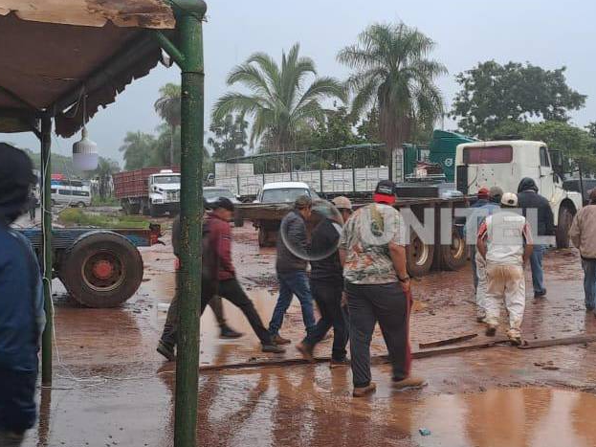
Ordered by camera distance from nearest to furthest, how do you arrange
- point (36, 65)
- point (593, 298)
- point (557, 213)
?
point (36, 65)
point (593, 298)
point (557, 213)

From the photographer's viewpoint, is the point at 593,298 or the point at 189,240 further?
the point at 593,298

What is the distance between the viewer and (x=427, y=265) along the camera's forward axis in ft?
44.3

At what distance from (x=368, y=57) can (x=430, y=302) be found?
2086 cm

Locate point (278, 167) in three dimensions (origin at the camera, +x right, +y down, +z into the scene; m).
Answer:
(-0.74, -2.33, 32.69)

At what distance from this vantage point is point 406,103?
30.1 m

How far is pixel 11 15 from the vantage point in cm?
361

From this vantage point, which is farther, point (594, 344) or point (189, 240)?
point (594, 344)

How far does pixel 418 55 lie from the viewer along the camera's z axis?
30.2 metres

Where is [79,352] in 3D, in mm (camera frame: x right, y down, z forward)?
(-2065, 1244, 7917)

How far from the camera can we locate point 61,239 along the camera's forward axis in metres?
10.3

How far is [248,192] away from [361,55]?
23.3ft

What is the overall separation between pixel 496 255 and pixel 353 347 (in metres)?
2.76

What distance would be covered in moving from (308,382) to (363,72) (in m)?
25.2

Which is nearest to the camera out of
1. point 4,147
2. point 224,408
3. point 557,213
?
point 4,147

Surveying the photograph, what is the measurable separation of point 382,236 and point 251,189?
26267 millimetres

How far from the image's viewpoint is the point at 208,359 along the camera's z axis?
7615 mm

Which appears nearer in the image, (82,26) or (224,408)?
(82,26)

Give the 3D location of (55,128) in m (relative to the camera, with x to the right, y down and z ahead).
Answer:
(-1.86, -0.74, 6.44)

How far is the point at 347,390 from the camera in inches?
250

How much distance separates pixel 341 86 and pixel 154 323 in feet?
89.6

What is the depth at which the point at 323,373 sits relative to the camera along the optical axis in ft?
22.7

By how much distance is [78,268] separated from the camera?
408 inches
